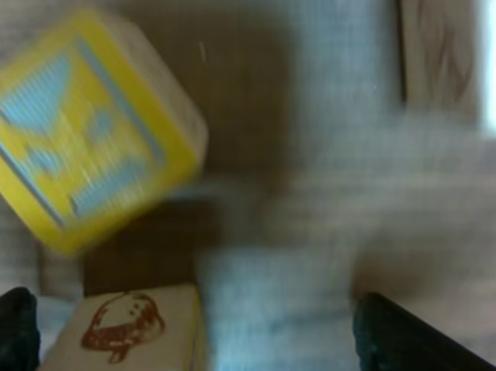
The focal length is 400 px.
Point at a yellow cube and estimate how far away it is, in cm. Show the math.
Pixel: (81, 127)
Endpoints: (22, 49), (143, 209)
Apparent span = √((143 - 22)² + (209 - 49)²) = 201 px
True span ≈ 3.1 cm
Distance from the camera = focal length · true span / apparent span = 400 · 3.1 / 201 = 6.2 cm
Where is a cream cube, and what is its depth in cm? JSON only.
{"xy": [130, 339], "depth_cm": 8.2}
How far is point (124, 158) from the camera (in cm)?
6.3
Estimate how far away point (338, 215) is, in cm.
9.6
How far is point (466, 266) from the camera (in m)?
0.097
